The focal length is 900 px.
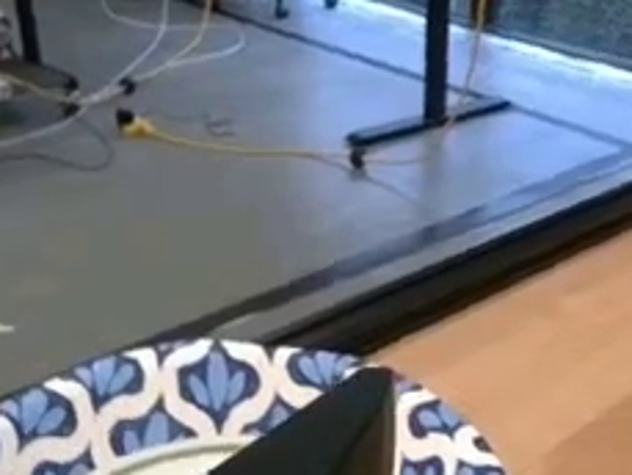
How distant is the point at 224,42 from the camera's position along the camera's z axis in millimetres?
4108

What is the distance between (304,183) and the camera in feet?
8.903

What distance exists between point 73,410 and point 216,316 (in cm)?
173.1

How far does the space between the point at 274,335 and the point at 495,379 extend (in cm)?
9.9

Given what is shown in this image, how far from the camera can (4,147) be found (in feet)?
9.831

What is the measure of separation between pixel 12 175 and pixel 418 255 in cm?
125.9

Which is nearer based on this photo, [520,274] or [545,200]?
[520,274]

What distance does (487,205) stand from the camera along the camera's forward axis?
2566 mm

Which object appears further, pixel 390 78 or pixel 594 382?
pixel 390 78

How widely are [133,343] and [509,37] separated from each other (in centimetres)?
255.8

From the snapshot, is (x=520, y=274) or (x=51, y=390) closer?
(x=51, y=390)

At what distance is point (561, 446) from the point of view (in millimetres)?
350

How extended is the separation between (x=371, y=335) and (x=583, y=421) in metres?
0.105

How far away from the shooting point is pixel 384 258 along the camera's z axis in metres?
2.279

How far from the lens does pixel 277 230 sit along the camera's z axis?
244.3 cm

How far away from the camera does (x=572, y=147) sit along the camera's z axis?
2986 millimetres

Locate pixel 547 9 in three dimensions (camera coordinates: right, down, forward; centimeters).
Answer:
(99.0, -97.3, 371.9)

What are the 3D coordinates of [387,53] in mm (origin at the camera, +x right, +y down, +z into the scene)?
(328, -807, 3957)

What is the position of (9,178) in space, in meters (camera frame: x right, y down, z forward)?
(-0.862, -0.169, 2.770)

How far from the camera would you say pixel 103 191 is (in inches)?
105.60

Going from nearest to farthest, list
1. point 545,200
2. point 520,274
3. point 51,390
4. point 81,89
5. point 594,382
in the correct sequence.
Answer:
point 51,390 < point 594,382 < point 520,274 < point 545,200 < point 81,89

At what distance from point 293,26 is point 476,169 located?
73.88 inches

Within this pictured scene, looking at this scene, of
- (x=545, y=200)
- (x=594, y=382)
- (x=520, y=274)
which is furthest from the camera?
(x=545, y=200)
